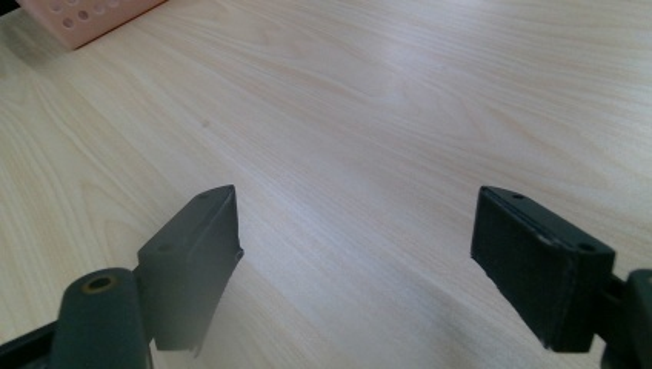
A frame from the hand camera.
Prompt: Report the depth value at the basket at (85,19). Answer in centimetres. Tell me briefly.
Response: It's 31.2 centimeters away.

Prompt: what depth is the point at (606,26) at
Answer in centimetres. Tell me briefly.
Response: 21.6 centimeters from the camera.

Prompt: Taking depth into account, what's the distance between the point at (399,182) and the basket at (85,19), in centimetres? Tell me briefly.
Response: Roughly 33.7 centimeters in a straight line.

Prompt: So how far away from us is the point at (299,137) in this picture, in centimetres? Tell me briefly.
Response: Close to 20.0 centimeters.

Prompt: What's the z-distance of the point at (408,159) from the camera, in centimetres? Tell me briefly.
Response: The point at (408,159) sits about 17.8 centimeters away.

Prompt: From where this photo was taken, how far away is the point at (399,182), in centimetres? Tell me briefly.
Response: Roughly 17.0 centimeters.

Prompt: whether the point at (283,263) is farther from the viewer than the point at (209,29)
Response: No

Prompt: What depth does the camera see the point at (563,125) at, in centimetres? Tell me briefly.
Response: Roughly 17.5 centimeters from the viewpoint.

